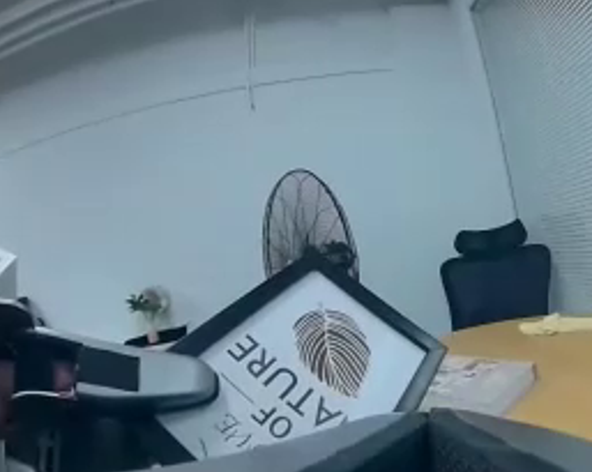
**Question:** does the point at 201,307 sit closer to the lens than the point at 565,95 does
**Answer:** nope

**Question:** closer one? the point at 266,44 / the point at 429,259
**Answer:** point at 429,259

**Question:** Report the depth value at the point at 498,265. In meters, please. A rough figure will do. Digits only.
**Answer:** 1.3

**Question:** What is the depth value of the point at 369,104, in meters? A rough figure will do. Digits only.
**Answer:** 1.9

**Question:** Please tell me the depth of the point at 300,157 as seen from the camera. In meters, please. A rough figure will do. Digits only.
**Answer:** 2.0

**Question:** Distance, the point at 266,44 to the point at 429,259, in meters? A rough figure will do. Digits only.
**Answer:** 1.6

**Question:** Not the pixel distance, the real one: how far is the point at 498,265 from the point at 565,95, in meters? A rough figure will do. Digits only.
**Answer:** 0.8

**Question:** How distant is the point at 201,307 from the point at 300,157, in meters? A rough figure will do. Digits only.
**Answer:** 1.0

